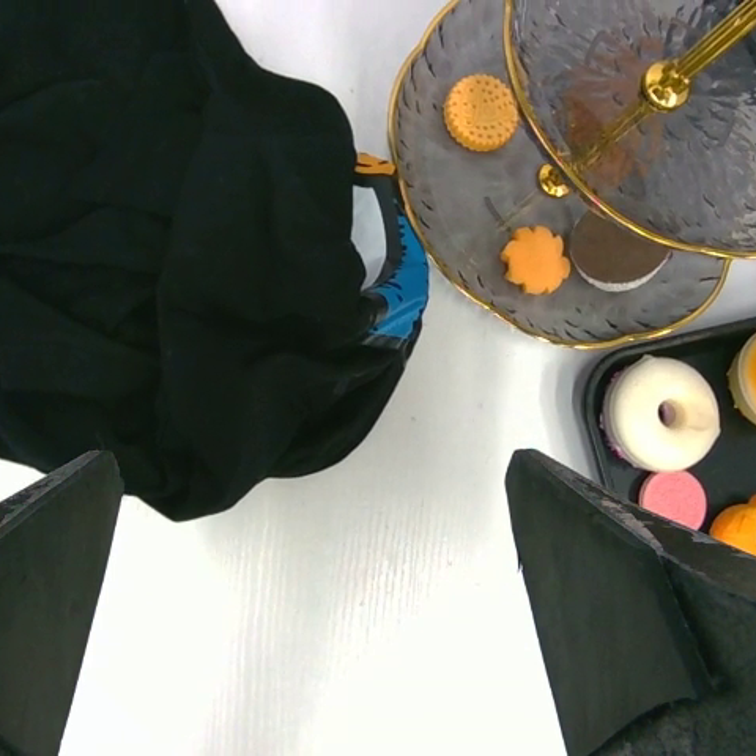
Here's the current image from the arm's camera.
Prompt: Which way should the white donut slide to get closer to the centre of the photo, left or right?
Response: left

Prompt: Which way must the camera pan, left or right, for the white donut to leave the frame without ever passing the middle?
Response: left

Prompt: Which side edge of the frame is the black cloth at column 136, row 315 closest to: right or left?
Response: left

